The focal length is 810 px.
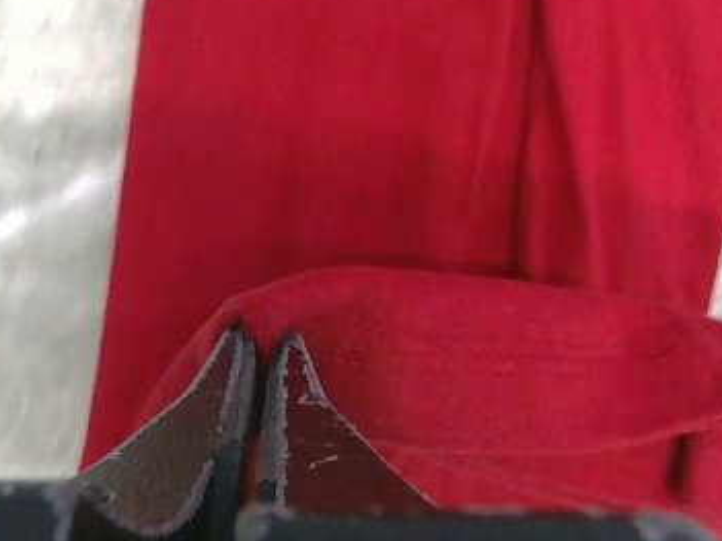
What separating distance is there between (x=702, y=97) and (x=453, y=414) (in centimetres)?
20.2

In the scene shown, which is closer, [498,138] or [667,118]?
[498,138]

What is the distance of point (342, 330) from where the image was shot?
15.3 cm

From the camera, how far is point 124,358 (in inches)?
9.19

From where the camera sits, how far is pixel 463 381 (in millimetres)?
166

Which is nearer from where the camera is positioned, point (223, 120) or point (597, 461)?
point (597, 461)

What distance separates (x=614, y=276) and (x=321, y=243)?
0.113 m

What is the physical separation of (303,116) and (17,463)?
5.24 inches

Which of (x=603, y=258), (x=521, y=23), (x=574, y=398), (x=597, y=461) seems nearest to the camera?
(x=574, y=398)

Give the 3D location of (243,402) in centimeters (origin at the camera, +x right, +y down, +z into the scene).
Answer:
(-1.6, 1.8, 10.8)

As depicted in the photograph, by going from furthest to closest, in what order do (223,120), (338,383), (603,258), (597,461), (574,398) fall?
(603,258)
(223,120)
(597,461)
(574,398)
(338,383)

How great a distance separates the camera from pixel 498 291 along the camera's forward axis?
0.561 feet

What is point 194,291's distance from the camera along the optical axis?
0.773ft

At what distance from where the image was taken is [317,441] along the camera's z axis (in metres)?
0.092

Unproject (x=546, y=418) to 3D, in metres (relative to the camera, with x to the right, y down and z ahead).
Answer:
(0.039, 0.031, 0.175)

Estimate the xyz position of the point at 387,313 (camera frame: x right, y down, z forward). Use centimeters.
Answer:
(0.5, 0.8, 15.7)

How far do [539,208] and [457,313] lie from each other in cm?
12.2

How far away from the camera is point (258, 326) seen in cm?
14.4

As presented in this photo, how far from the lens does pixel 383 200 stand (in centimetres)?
25.0

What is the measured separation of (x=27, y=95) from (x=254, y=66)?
63mm

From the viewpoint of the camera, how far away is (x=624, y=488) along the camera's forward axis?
208 mm

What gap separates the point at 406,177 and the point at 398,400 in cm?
10.5

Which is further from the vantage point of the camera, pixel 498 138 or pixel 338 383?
pixel 498 138
